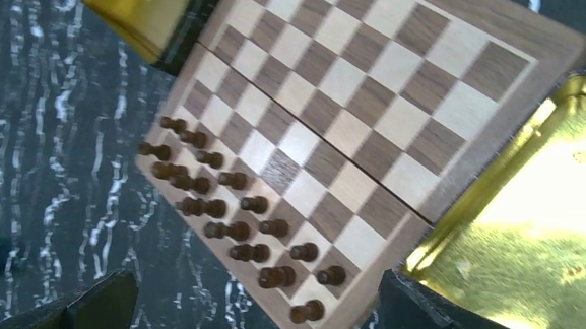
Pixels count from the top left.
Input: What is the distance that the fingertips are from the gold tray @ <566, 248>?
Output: Straight-line range from the fingertips to the gold tray @ <566, 248>: 0.230m.
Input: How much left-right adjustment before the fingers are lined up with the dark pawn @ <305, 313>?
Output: To be in line with the dark pawn @ <305, 313>, the fingertips should slide 0.029m right.
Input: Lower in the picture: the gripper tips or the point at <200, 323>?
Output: In the picture, the point at <200, 323> appears lower than the gripper tips.
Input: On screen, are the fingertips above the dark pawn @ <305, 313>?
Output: Yes.
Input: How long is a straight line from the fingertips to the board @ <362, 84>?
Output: The separation between the fingertips and the board @ <362, 84> measures 0.236m.
